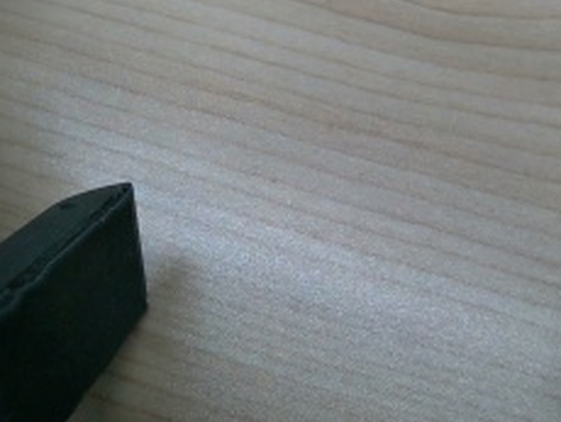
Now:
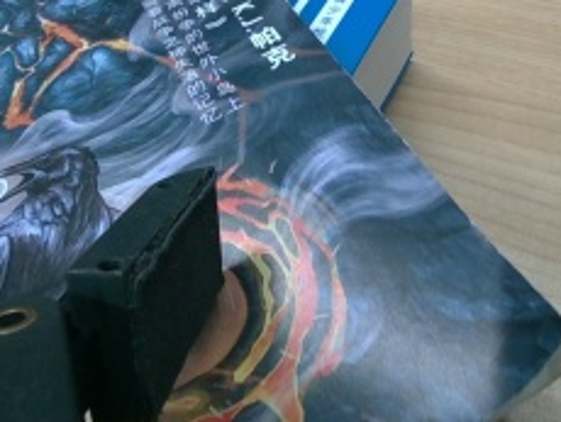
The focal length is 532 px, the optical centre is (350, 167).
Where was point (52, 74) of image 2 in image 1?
out of view
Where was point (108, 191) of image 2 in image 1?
out of view
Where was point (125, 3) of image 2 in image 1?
out of view
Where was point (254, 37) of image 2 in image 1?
out of view
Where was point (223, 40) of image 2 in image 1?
out of view
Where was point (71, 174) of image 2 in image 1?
out of view
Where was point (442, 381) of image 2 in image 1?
out of view
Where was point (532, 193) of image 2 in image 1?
[142, 18]
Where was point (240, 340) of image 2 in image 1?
out of view
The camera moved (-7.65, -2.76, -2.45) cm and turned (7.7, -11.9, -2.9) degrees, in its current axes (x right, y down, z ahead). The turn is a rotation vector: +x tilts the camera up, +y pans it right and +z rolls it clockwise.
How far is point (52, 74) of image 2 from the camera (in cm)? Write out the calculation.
Same point in image 1: out of view, so can't triangulate
Estimated depth: about 14.0 cm
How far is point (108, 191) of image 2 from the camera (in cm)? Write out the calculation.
Same point in image 1: out of view, so can't triangulate
Estimated depth: about 10.3 cm
